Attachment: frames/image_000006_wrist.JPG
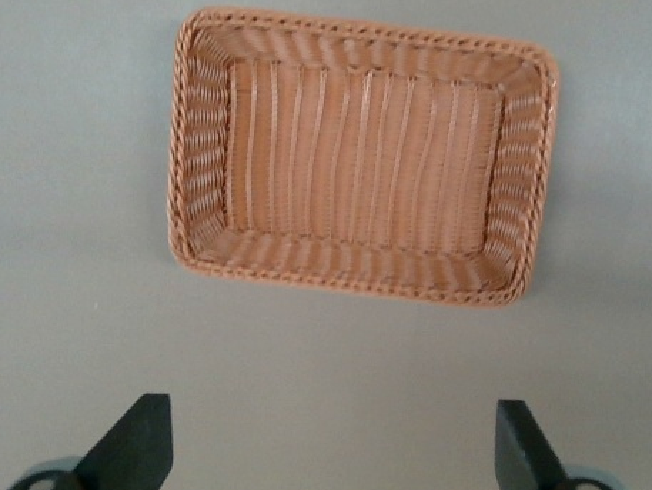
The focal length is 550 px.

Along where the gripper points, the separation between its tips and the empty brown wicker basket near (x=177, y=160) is 14.0 inches.
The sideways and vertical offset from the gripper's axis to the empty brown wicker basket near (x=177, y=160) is 6.6 inches left and 3.4 inches up.
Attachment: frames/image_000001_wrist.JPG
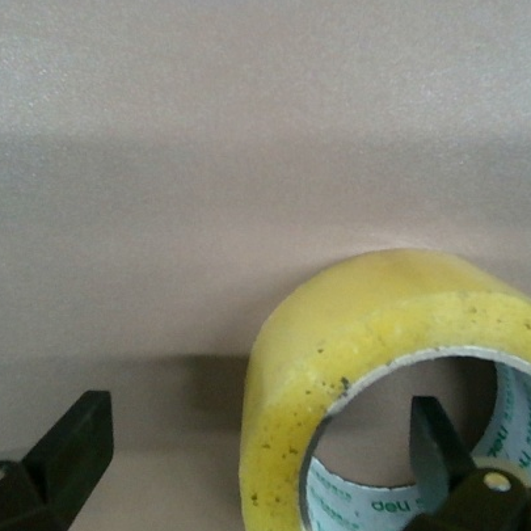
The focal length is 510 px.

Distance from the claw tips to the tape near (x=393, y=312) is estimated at 2.7 inches.
